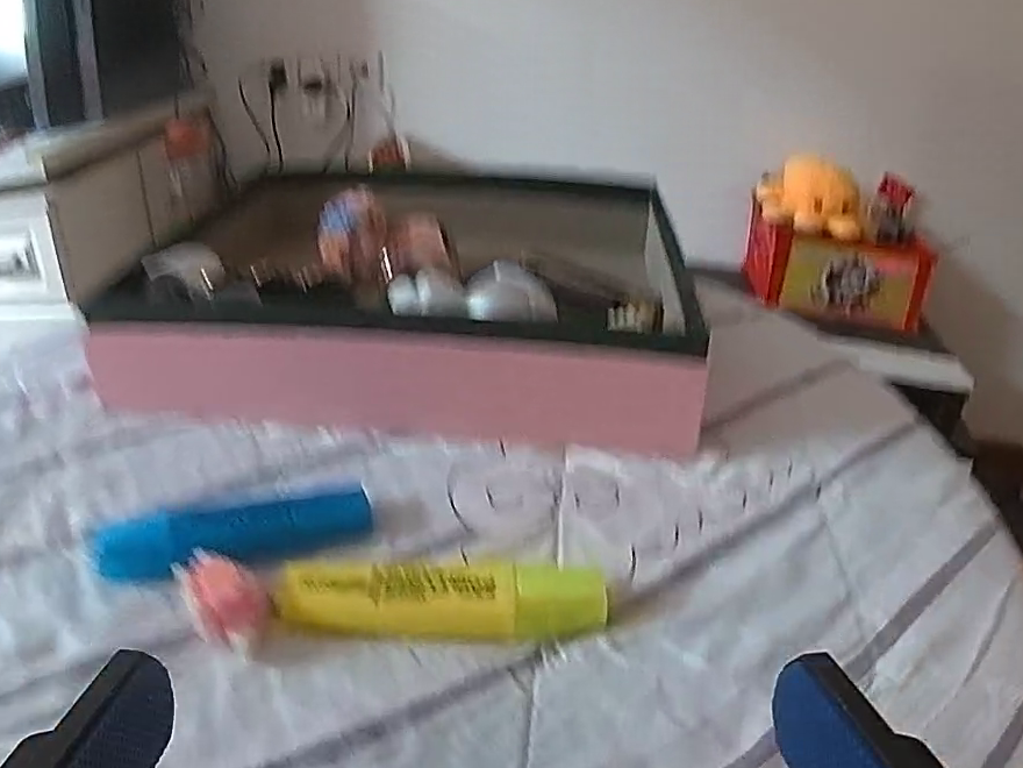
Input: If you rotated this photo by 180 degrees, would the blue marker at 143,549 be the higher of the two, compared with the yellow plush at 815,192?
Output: Yes
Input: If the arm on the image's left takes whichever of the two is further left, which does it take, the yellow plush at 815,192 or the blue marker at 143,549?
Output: The blue marker
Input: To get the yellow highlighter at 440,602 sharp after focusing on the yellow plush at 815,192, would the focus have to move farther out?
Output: No
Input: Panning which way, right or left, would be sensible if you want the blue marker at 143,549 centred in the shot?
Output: Left
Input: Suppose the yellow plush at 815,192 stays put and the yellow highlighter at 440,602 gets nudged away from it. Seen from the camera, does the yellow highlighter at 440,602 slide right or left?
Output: Left
